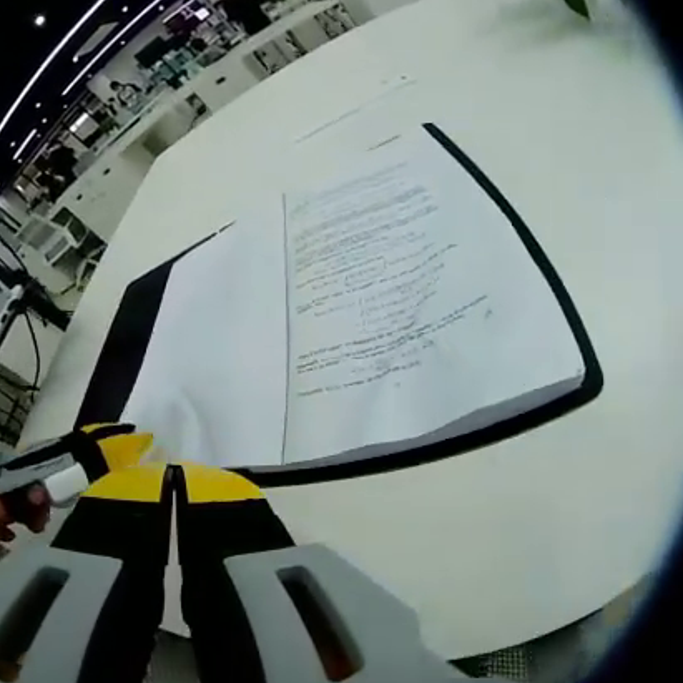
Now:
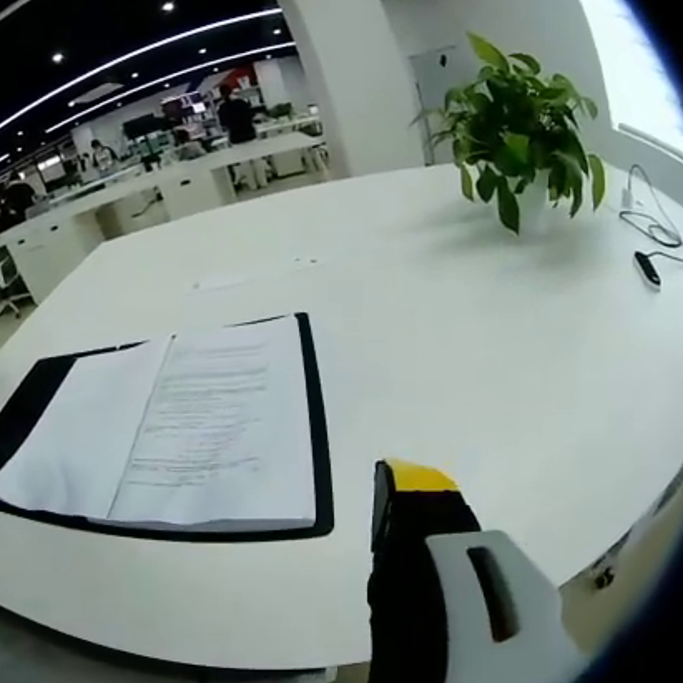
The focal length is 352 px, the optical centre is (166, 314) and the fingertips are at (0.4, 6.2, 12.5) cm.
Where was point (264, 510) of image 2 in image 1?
[524, 374]
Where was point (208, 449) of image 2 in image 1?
[402, 309]
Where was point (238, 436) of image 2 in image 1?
[436, 277]
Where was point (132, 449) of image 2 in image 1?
[288, 345]
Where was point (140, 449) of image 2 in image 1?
[301, 341]
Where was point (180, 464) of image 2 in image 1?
[370, 344]
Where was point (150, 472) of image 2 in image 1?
[329, 370]
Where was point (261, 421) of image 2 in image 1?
[457, 246]
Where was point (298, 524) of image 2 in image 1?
[569, 383]
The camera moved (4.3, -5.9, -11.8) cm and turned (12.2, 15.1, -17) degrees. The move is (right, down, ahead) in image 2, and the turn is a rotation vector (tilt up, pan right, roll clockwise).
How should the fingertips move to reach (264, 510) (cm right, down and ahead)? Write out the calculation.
In image 1: (524, 374)
Lens distortion: too large to triangulate
Depth ≈ 24.1 cm
Right of the camera ≈ 7.8 cm
Down from the camera ≈ 15.6 cm
Offset = (right, down, depth) − fingertips = (7.8, 15.6, 24.1) − (0.4, 6.2, 12.5) = (7.4, 9.4, 11.6) cm
Would the fingertips close on that exact spot? no
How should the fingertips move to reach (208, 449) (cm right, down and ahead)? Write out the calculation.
In image 1: (402, 309)
Lens distortion: too large to triangulate
Depth ≈ 32.3 cm
Right of the camera ≈ 4.1 cm
Down from the camera ≈ 13.1 cm
Offset = (right, down, depth) − fingertips = (4.1, 13.1, 32.3) − (0.4, 6.2, 12.5) = (3.7, 6.9, 19.8) cm
Would the fingertips close on that exact spot? no
